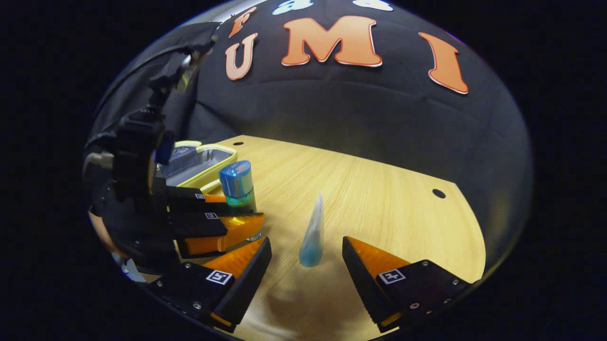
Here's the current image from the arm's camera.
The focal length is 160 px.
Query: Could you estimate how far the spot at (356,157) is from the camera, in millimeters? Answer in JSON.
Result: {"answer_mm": 549}
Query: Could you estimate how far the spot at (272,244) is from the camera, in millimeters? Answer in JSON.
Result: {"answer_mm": 217}
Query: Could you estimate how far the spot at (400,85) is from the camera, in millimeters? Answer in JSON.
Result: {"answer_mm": 320}
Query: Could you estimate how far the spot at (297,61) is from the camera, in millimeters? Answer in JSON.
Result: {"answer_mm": 411}
